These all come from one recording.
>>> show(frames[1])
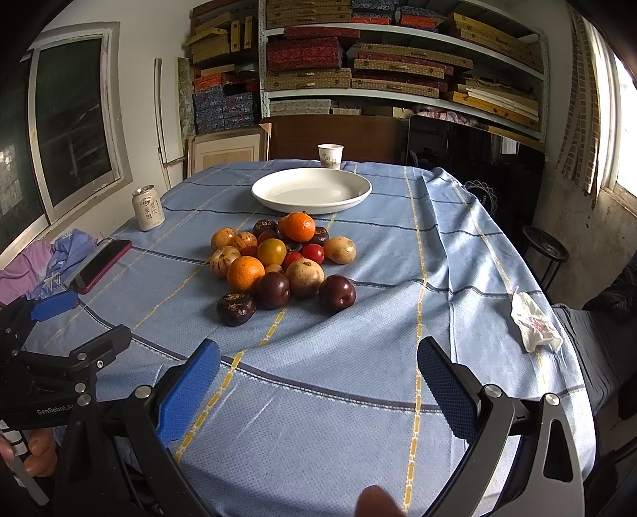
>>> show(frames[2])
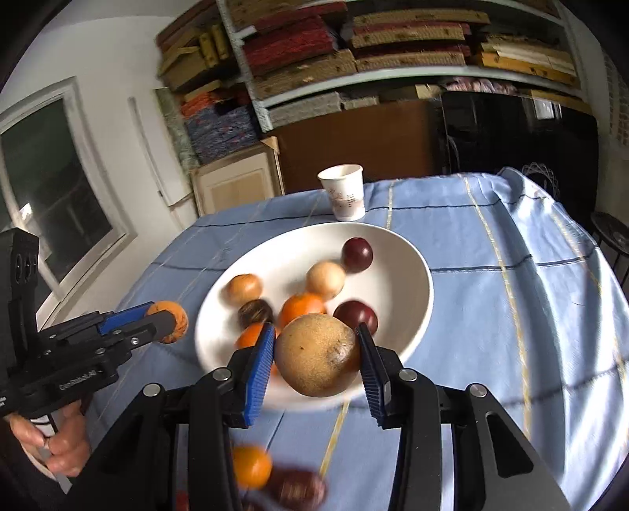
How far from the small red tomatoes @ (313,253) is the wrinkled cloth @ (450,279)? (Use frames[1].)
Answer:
19.4 centimeters
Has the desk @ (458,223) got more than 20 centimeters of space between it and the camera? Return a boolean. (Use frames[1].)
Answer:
true
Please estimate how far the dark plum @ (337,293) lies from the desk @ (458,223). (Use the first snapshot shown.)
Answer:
34.0 centimeters
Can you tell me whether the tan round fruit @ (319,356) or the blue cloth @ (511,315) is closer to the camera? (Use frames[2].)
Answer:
the tan round fruit
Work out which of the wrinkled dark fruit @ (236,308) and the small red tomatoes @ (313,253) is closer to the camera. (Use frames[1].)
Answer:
the wrinkled dark fruit
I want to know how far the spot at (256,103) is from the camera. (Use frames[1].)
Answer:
136.1 centimeters
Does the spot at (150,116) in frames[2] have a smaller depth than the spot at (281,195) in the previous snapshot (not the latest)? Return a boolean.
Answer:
false
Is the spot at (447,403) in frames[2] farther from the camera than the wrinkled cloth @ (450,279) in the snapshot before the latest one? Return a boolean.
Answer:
false
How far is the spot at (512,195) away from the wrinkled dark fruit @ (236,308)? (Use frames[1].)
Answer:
169.4 centimeters
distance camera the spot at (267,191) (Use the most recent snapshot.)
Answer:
128.5 centimeters
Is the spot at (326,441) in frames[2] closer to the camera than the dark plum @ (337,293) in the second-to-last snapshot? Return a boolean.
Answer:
true
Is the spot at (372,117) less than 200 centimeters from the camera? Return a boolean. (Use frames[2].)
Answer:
true
